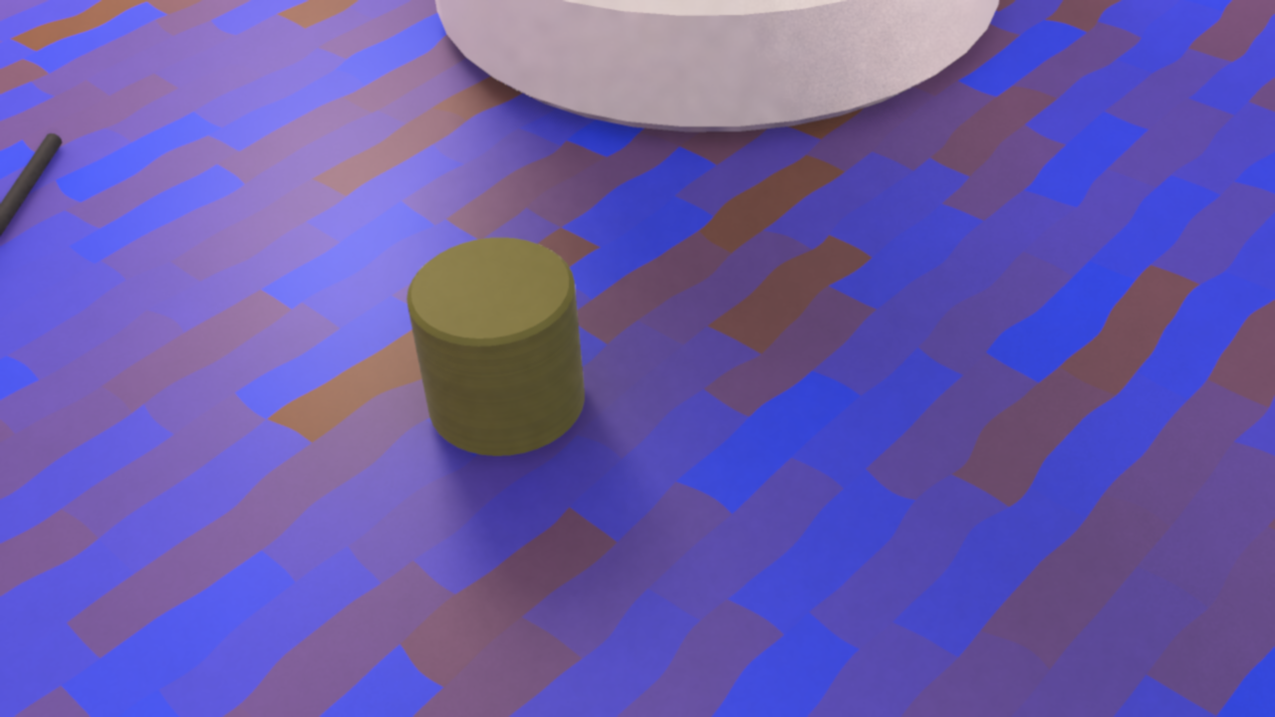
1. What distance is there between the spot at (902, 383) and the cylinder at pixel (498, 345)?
7.5cm
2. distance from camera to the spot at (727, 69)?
29.6cm
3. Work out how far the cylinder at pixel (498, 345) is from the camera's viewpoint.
22.2cm
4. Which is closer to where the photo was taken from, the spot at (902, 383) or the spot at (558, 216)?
The spot at (902, 383)
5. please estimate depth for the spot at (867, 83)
30.6cm
